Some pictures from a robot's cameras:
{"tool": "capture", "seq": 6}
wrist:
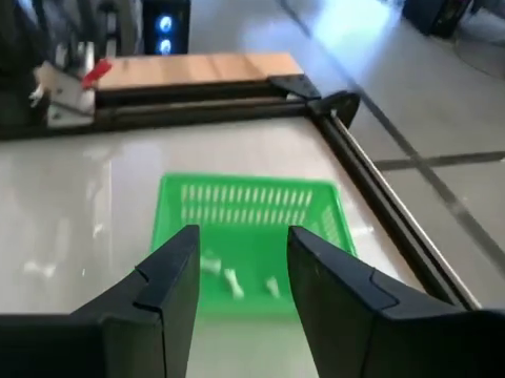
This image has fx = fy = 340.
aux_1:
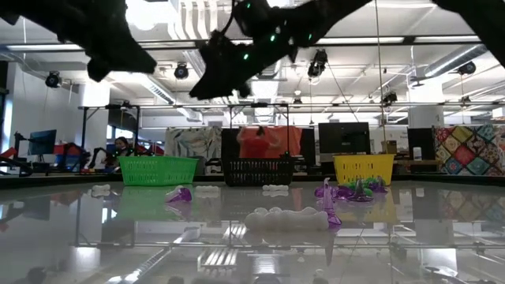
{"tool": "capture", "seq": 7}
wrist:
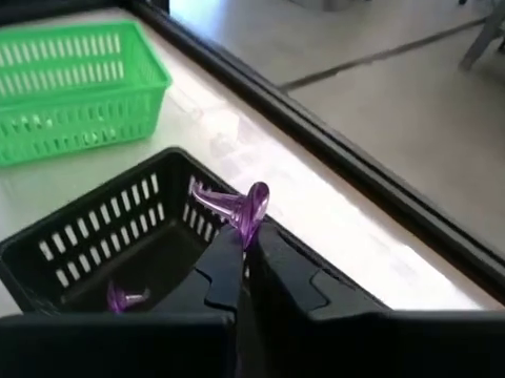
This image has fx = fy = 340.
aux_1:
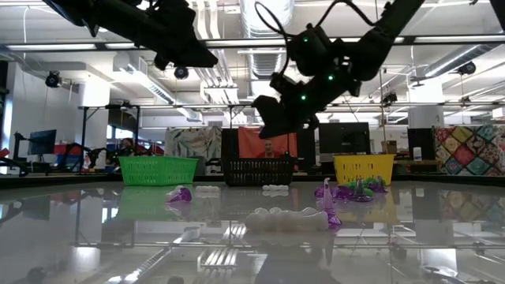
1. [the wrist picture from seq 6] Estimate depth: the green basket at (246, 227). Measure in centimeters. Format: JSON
{"result_cm": 32.5}
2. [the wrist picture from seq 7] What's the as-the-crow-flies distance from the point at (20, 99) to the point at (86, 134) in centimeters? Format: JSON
{"result_cm": 9.8}
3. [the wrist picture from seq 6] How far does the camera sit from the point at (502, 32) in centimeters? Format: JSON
{"result_cm": 294.9}
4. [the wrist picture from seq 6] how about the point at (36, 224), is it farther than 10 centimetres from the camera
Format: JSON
{"result": true}
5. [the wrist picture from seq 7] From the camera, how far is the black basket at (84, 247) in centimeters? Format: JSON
{"result_cm": 17.7}
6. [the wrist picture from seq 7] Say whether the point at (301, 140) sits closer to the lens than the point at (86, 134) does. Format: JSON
{"result": false}
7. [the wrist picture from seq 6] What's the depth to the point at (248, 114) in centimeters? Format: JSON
{"result_cm": 44.1}
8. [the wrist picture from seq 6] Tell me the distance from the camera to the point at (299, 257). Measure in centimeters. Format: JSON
{"result_cm": 9.6}
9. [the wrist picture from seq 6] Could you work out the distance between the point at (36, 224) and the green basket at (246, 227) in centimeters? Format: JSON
{"result_cm": 19.5}
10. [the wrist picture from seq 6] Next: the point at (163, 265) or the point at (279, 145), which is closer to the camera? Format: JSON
{"result": "point at (163, 265)"}
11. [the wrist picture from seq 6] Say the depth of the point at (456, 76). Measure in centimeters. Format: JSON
{"result_cm": 253.7}
